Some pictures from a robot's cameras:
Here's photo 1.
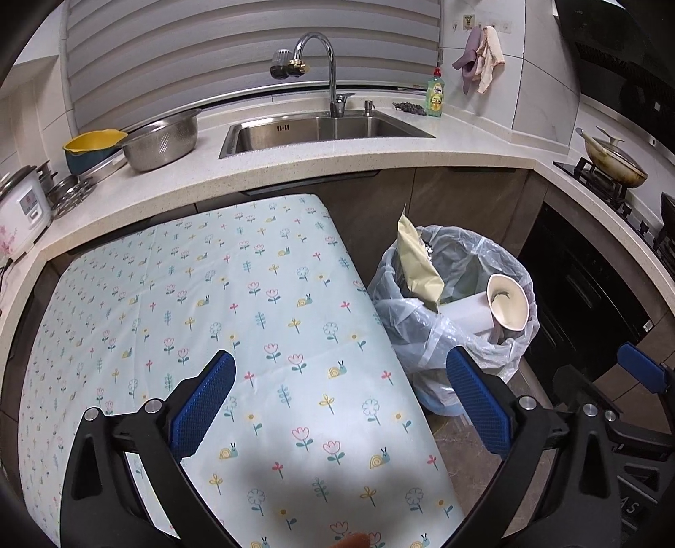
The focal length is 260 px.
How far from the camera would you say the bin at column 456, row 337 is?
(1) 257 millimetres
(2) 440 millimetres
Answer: (1)
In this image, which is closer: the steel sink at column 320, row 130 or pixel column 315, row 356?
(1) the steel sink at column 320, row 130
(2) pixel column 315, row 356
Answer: (2)
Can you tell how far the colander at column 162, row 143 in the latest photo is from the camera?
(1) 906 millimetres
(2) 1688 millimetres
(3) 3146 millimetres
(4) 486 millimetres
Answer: (4)
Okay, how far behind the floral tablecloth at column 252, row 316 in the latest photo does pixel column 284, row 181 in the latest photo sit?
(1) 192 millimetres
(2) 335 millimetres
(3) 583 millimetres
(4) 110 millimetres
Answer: (1)
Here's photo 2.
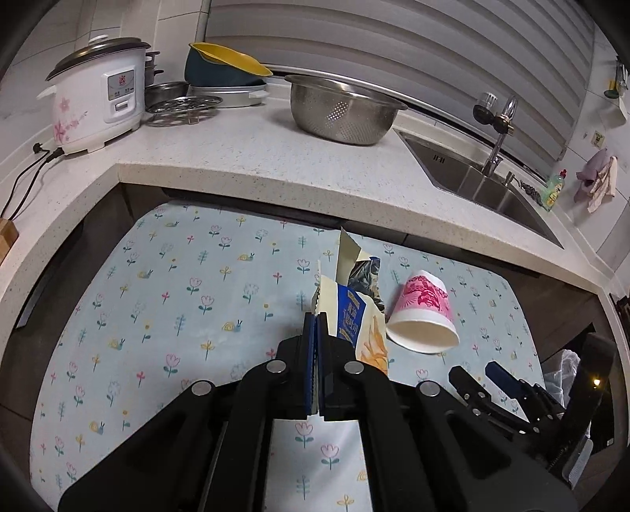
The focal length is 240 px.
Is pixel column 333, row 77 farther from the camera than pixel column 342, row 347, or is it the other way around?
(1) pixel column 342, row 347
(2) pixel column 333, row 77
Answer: (2)
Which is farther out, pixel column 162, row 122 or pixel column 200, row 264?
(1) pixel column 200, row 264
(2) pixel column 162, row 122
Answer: (2)
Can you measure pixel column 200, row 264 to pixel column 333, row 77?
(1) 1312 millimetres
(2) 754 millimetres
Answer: (2)
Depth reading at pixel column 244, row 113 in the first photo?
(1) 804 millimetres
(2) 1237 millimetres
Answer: (1)
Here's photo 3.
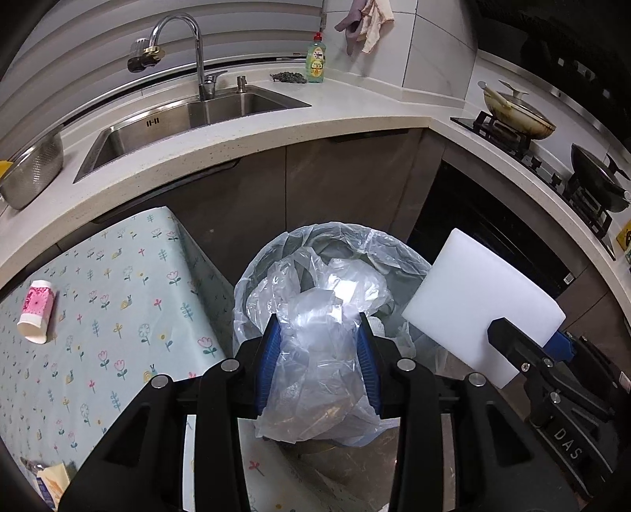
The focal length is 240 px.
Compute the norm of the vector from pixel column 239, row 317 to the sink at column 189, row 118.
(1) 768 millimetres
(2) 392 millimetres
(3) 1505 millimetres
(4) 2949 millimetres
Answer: (1)
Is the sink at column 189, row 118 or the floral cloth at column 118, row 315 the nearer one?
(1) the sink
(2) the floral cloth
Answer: (2)
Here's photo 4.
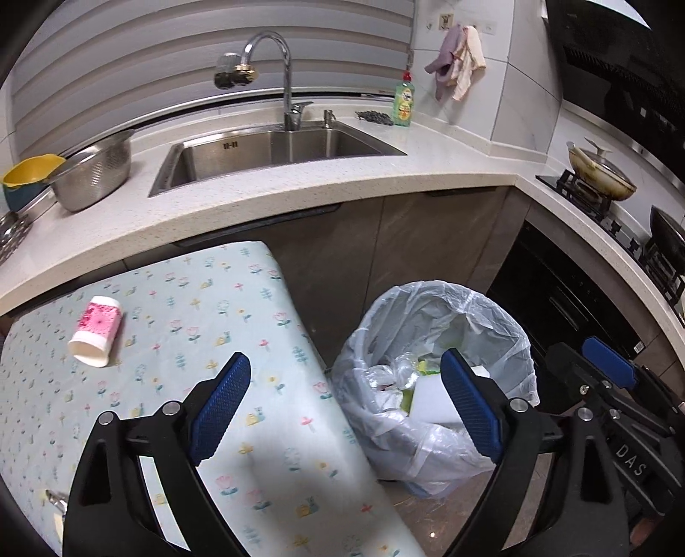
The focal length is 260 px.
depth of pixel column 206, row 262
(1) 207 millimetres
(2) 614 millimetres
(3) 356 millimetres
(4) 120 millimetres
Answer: (3)
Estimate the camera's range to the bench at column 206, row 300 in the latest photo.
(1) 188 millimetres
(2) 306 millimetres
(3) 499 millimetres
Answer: (2)
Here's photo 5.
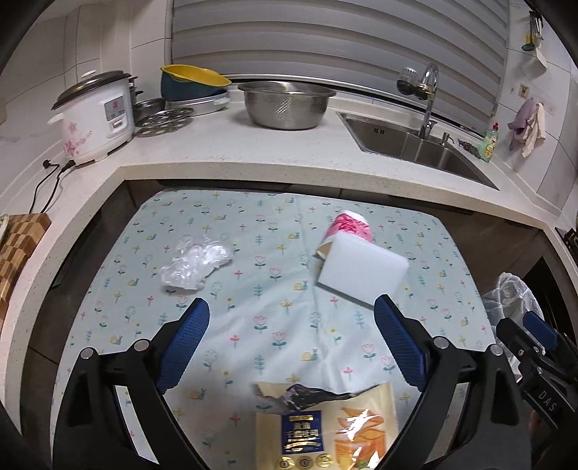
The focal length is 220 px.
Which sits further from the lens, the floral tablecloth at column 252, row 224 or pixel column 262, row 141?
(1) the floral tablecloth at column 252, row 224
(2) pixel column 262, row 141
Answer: (2)
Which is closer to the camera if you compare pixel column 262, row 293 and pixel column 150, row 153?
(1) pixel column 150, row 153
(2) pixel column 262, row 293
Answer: (2)
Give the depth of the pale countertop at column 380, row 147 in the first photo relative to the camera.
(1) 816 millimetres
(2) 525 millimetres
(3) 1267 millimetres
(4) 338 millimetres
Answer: (2)
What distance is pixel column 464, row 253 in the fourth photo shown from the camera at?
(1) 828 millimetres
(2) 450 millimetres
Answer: (1)
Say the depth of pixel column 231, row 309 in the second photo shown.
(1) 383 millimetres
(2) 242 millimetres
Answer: (2)
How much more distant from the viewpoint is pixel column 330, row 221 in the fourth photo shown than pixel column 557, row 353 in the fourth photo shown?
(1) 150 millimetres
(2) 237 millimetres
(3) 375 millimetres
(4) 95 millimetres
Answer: (3)
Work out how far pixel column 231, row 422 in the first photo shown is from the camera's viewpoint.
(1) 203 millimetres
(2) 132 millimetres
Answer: (1)
